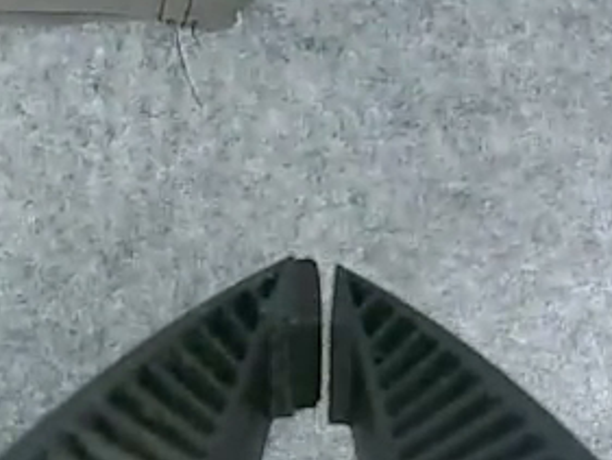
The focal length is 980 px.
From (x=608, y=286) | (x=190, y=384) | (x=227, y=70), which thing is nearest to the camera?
(x=190, y=384)

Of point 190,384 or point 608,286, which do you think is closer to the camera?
point 190,384

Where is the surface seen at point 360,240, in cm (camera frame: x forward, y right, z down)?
(27.7, 1.5, 0.3)

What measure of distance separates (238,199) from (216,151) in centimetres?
1.5

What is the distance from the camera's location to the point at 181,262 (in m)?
0.271

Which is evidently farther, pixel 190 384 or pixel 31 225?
pixel 31 225

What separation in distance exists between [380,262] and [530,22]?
0.262 feet

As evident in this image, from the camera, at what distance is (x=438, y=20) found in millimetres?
264

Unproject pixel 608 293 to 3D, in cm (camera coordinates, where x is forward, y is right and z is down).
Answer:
(29.1, 9.0, 1.9)

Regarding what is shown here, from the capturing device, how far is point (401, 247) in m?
0.279

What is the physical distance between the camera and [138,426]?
102 mm

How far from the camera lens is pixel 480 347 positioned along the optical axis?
290 mm

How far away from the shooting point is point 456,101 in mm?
270

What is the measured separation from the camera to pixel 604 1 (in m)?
0.268

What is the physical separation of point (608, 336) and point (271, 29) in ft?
0.448

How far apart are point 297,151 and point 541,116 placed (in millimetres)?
71

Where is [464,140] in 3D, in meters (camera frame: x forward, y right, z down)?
(0.274, 0.045, -0.025)

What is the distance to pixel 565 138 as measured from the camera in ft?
0.909

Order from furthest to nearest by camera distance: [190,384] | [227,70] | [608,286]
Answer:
[608,286] → [227,70] → [190,384]

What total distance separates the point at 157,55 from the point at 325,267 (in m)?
0.074

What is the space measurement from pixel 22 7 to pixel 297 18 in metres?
0.069

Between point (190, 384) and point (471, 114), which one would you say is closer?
point (190, 384)

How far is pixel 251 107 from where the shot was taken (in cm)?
26.4
